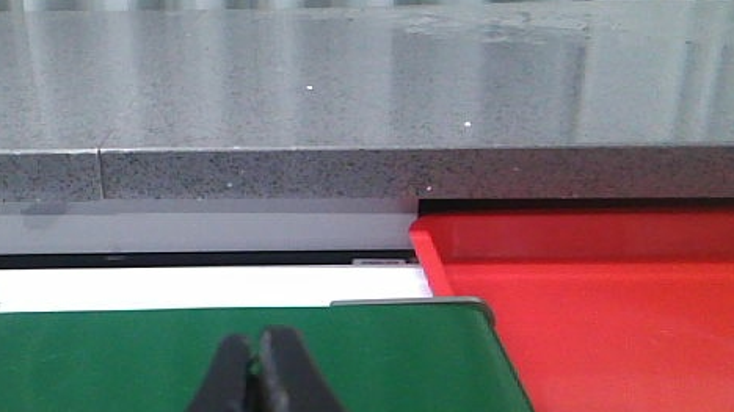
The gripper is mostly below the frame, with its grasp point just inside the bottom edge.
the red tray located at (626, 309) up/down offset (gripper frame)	17.7 cm down
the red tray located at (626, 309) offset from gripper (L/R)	22.9 cm right
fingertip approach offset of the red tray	33.4 cm
